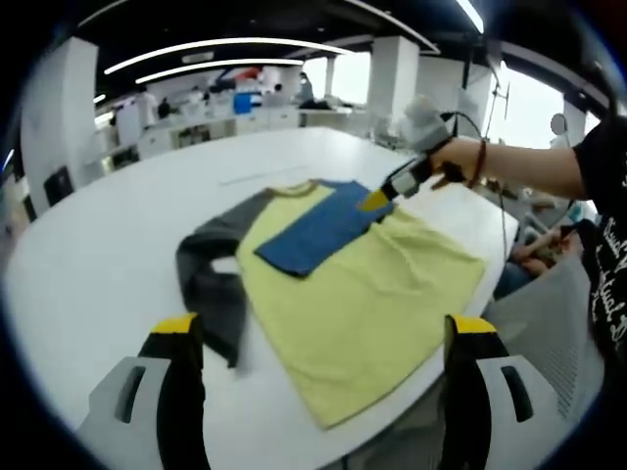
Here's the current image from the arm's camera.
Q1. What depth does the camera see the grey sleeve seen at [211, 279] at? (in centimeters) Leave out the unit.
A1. 22.6

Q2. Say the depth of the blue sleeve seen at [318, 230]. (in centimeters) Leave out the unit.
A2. 34.4

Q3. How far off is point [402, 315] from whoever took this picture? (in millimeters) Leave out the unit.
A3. 226

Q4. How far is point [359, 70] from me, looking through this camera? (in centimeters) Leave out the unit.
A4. 430.6

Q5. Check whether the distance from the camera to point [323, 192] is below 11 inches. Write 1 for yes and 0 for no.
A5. 0

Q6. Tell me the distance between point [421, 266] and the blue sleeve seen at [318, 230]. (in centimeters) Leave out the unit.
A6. 17.7

